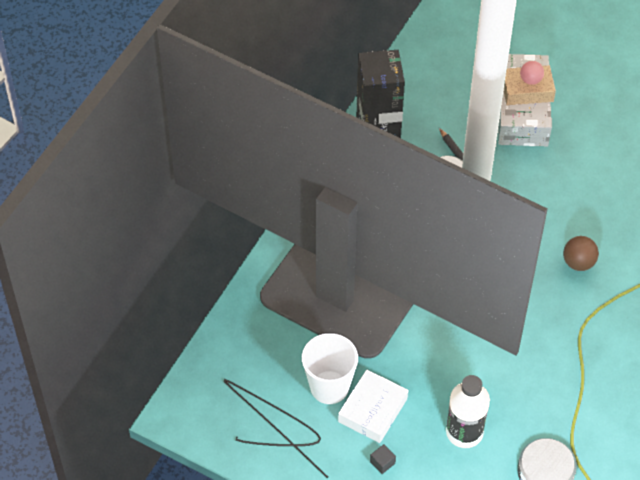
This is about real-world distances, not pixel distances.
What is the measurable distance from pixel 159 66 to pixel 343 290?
0.449 meters

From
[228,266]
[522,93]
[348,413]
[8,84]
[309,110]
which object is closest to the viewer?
[309,110]

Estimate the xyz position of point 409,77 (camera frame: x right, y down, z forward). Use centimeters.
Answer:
(15.6, -28.3, 294.2)

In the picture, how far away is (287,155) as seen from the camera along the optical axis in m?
2.462

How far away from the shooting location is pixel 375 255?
8.332 feet

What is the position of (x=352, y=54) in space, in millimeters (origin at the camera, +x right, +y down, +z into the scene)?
(64, -365, 3325)

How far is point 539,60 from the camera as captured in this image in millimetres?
2895

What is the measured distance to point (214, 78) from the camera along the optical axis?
2.413m

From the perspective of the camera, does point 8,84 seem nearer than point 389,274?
No

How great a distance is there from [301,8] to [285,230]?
19.70 inches

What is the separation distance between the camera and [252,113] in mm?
2428

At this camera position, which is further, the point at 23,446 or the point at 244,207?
the point at 23,446

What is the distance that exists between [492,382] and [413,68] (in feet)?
2.074

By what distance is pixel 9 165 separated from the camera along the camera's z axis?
12.014ft

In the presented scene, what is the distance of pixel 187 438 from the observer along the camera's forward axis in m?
2.553

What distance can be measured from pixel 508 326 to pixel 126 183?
61.3cm

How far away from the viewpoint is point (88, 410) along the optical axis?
9.231 feet
